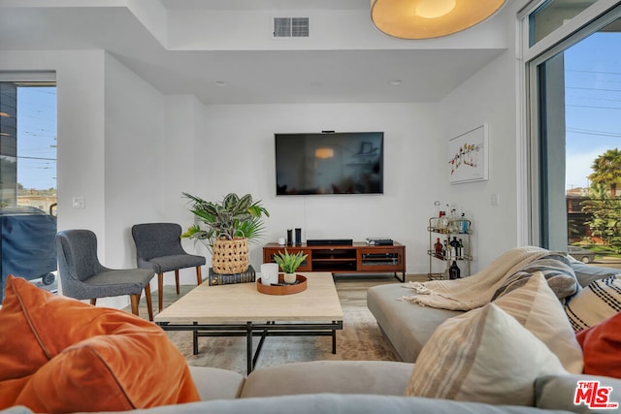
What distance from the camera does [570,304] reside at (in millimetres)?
1194

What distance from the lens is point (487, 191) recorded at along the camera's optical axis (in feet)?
10.3

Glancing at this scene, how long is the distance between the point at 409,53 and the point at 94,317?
10.1 feet

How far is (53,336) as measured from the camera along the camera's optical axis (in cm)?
65

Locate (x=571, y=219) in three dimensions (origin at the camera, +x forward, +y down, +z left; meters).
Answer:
(2.29, 0.10, -2.03)

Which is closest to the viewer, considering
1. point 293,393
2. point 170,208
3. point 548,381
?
point 548,381

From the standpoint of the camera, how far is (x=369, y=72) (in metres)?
3.22

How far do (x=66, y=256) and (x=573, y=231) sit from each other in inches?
151

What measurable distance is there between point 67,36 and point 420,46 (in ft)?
10.2

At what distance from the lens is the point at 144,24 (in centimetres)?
240

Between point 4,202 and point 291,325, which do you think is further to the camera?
point 4,202

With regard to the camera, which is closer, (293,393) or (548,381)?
(548,381)

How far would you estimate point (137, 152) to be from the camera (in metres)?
3.29

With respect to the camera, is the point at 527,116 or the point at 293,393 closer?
the point at 293,393

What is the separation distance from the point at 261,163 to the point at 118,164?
1782 millimetres

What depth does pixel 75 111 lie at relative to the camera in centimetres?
273

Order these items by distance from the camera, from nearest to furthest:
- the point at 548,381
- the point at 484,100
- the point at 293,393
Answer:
the point at 548,381 < the point at 293,393 < the point at 484,100

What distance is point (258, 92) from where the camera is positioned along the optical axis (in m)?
3.79

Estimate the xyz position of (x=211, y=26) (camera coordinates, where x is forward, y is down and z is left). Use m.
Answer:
(2.73, -1.67, 0.92)

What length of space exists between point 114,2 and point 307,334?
9.03 feet

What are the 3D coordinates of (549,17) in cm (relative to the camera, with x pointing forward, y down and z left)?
(243, -155, -197)

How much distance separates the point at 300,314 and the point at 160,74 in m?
3.10

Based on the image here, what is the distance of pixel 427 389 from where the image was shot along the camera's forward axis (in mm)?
635
